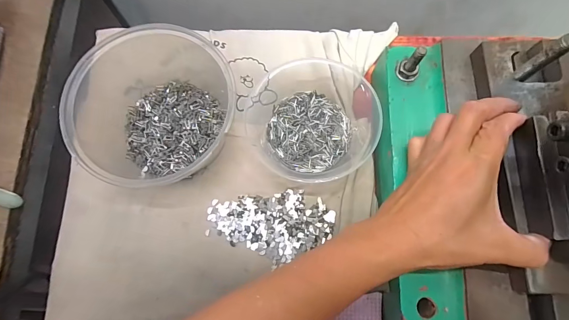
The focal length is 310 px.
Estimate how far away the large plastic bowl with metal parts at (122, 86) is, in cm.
29.1
